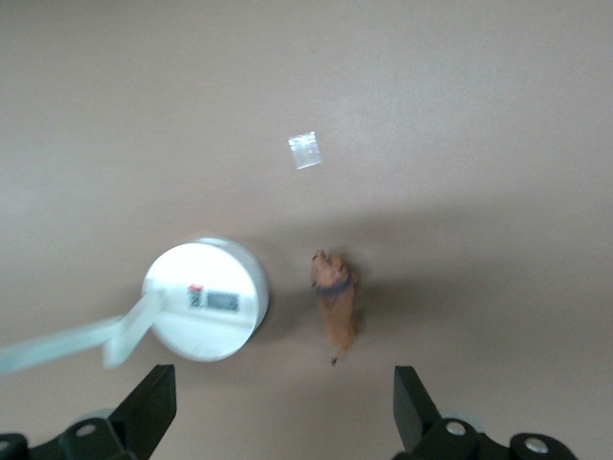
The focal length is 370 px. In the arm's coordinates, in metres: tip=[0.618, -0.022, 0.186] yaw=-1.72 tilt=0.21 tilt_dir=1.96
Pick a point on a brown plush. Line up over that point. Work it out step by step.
Brown plush: pixel (332, 280)
Going straight down, the gripper lands at: (325, 283)
Gap right in the picture ≈ 0.006 m
Gap up in the picture ≈ 0.003 m
Picture right, in the arm's axes = (cos(yaw), sin(yaw)) = (cos(-1.72), sin(-1.72)) = (-0.149, -0.989)
Picture up, in the arm's axes = (-sin(yaw), cos(yaw)) = (0.989, -0.149)
Move = gap right × picture right + gap up × picture up = 0.006 × (-0.149, -0.989) + 0.003 × (0.989, -0.149) = (0.002, -0.006) m
New position = tip + move = (0.618, -0.022) + (0.002, -0.006) = (0.620, -0.028) m
Distance to move = √(0.002² + (-0.006)²) = 0.006 m
Already lined up (within 0.02 m)? 0.006 < 0.02, so yes
